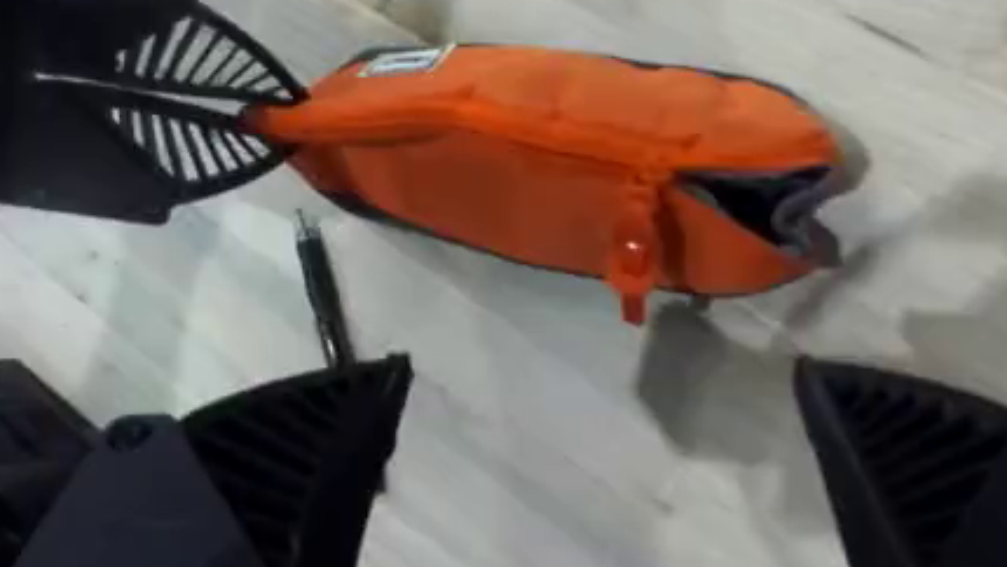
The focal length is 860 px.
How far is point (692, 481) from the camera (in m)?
0.365
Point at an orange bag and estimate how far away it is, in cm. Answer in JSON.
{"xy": [642, 174], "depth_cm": 27.1}
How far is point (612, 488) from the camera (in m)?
0.380
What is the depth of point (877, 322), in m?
0.333
